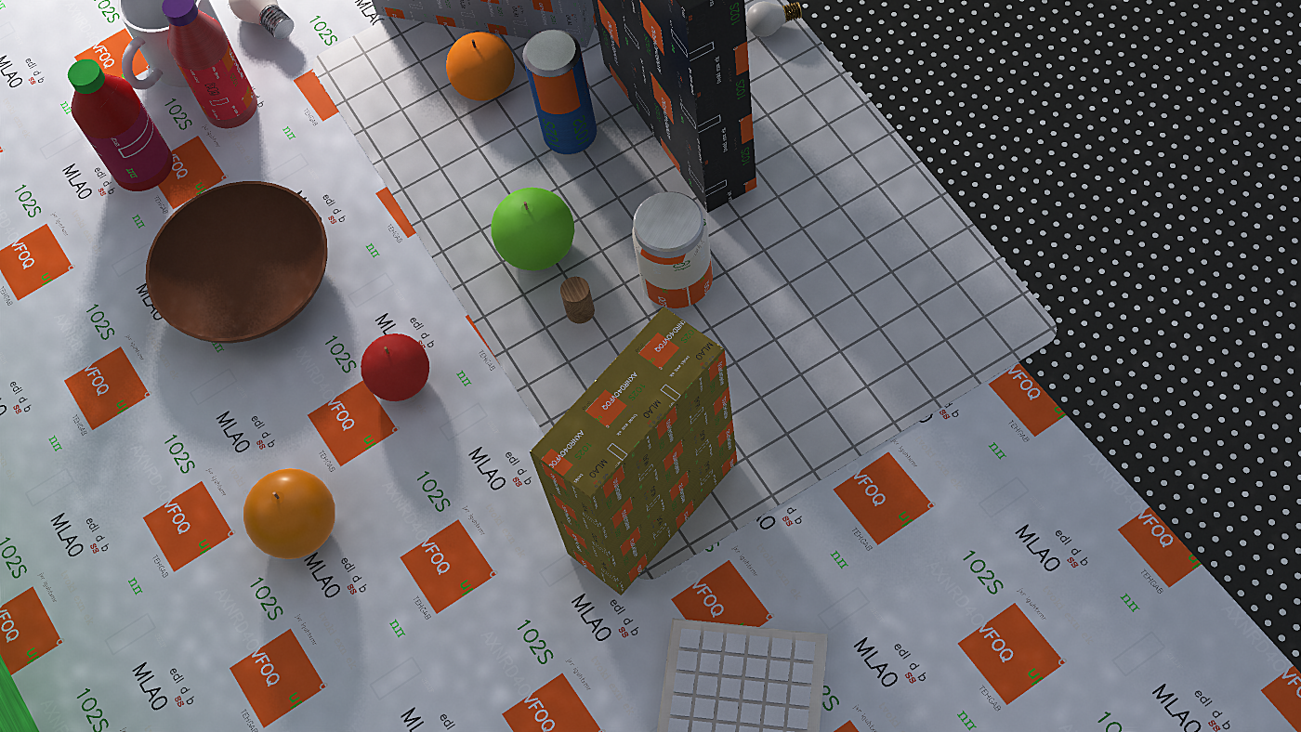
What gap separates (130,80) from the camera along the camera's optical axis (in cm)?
169.6

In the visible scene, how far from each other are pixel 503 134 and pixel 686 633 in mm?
549

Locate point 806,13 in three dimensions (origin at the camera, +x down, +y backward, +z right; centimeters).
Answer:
(-59.1, -288.1, 26.1)

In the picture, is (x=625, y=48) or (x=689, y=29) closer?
(x=689, y=29)

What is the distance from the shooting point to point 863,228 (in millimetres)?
1601

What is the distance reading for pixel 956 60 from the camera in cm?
281.0

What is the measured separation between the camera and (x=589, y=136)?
1.65 metres

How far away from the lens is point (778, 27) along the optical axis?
1.70 m

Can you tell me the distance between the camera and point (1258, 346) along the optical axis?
252.9 centimetres

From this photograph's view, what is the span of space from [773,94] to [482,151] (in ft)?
0.95

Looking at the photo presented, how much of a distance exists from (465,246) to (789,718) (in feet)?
1.80

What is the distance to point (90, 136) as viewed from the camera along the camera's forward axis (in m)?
1.62

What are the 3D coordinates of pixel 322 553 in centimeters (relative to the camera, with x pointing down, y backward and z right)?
(16.4, -150.4, -28.7)

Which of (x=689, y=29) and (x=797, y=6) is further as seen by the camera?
(x=797, y=6)

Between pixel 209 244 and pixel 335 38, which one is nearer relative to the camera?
pixel 209 244

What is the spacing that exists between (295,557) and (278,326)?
0.22 m

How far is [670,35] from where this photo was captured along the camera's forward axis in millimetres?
1431

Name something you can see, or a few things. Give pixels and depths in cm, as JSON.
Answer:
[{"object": "bottle", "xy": [209, 64], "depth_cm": 163.4}, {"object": "bulb", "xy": [264, 16], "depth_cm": 174.0}]
